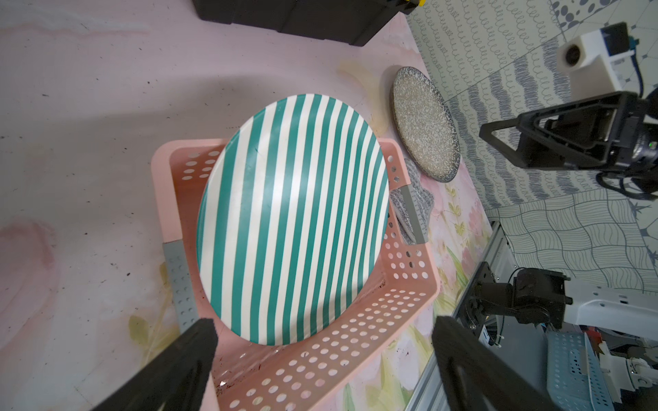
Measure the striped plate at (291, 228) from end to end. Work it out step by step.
Real size ≈ 23.3 cm
Endpoints: (260, 343), (324, 96)
Size in pixels = √((324 − 260)² + (343 − 96)²) = 255 px
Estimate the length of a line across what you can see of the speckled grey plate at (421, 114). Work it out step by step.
Real size ≈ 26.7 cm
Endpoints: (400, 69), (449, 181)
Size in pixels = √((449 − 400)² + (181 − 69)²) = 122 px
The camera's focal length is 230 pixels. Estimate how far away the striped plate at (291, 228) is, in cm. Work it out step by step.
Distance from the camera = focal length × real size ÷ size in pixels = 230 × 23.3 ÷ 255 = 21.0 cm
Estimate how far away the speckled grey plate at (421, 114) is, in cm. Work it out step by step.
Distance from the camera = focal length × real size ÷ size in pixels = 230 × 26.7 ÷ 122 = 50.3 cm
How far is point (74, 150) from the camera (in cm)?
19.0
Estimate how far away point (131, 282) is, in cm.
19.2
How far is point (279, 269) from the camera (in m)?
0.227
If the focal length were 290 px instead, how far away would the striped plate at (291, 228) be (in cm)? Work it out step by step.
Distance from the camera = focal length × real size ÷ size in pixels = 290 × 23.3 ÷ 255 = 26.5 cm
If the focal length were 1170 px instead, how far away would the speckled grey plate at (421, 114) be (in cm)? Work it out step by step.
Distance from the camera = focal length × real size ÷ size in pixels = 1170 × 26.7 ÷ 122 = 256.1 cm
